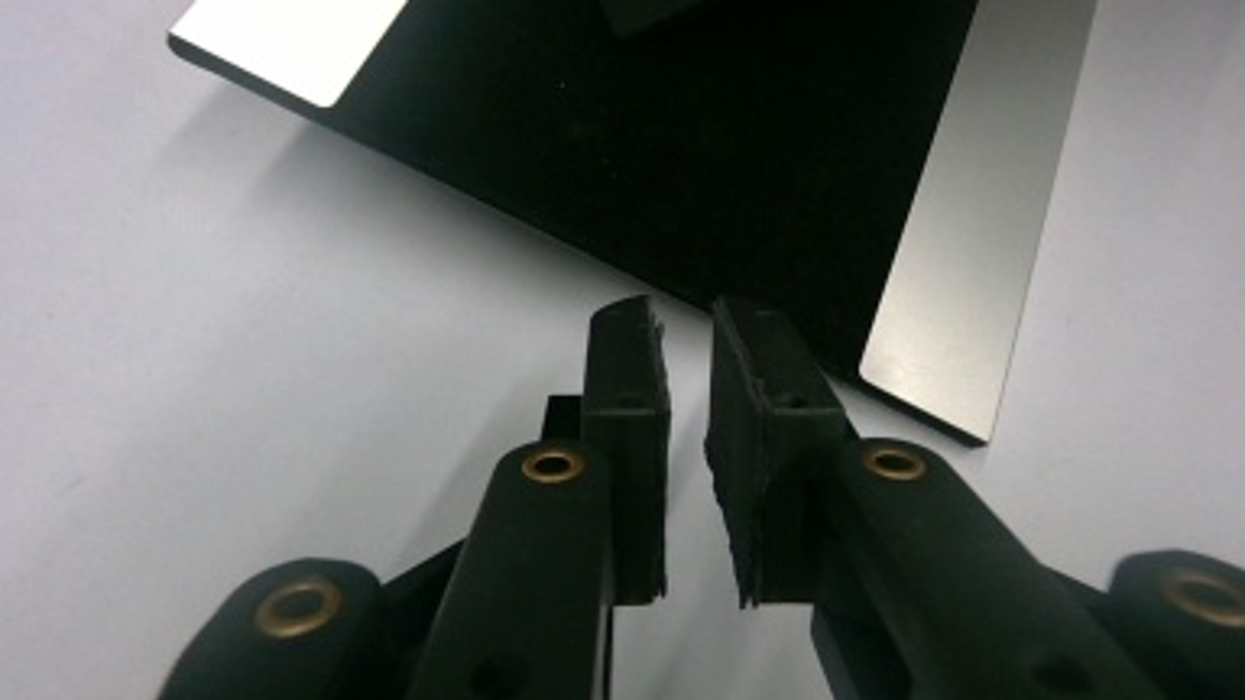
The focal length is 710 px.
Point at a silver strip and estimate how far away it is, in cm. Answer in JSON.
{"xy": [938, 351], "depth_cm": 14.0}
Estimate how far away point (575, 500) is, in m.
0.068
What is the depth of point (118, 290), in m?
0.127
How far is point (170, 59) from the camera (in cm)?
14.6
